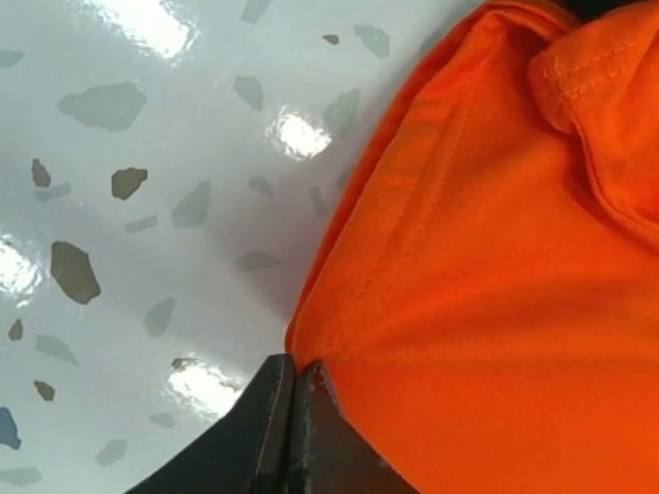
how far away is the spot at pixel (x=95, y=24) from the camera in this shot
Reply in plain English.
The camera is 197 millimetres from the spot at pixel (x=95, y=24).
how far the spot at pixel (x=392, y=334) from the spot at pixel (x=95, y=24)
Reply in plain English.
I'd say 131 millimetres.
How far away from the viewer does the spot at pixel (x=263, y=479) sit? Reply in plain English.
Maybe 81 millimetres.
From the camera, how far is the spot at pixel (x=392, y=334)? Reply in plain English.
The spot at pixel (x=392, y=334) sits about 213 millimetres away.
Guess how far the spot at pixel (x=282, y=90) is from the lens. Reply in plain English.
It's 212 millimetres away.
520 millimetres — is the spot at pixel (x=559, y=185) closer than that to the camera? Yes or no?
Yes.
